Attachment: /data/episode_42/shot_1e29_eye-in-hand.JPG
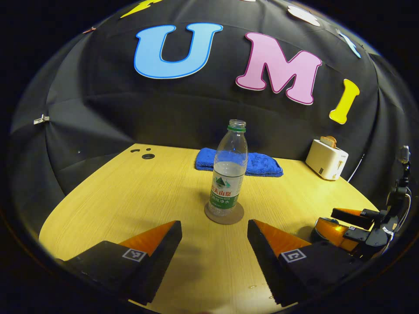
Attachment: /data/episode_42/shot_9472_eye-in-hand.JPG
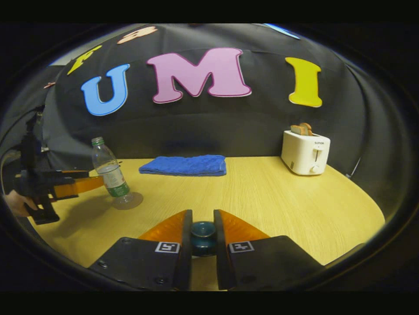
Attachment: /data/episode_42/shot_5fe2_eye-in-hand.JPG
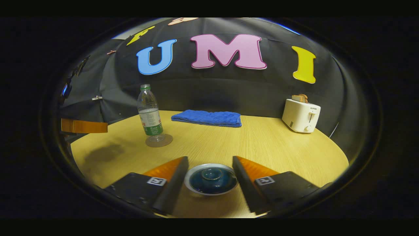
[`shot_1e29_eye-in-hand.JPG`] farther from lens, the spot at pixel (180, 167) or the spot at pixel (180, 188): The spot at pixel (180, 167).
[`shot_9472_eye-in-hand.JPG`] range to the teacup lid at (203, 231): 4.0 inches.
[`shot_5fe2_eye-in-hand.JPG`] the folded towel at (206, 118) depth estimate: 17.8 inches.
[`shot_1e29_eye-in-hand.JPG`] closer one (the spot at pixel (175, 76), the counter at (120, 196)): The counter at (120, 196).
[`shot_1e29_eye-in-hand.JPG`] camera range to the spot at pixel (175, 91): 17.8 inches.
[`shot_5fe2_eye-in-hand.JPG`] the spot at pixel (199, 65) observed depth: 15.1 inches.
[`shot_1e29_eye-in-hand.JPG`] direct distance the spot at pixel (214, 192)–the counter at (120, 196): 9.8 inches.
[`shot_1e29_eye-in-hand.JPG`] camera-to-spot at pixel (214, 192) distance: 10.9 inches.
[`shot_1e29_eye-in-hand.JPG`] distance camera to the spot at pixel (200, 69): 15.8 inches.
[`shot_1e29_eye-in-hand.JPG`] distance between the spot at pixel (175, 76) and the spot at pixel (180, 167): 14.4 inches.
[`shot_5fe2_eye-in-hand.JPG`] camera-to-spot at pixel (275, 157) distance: 8.3 inches.
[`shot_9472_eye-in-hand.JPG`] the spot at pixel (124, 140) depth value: 21.3 inches.
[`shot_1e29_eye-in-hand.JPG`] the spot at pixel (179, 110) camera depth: 19.7 inches.
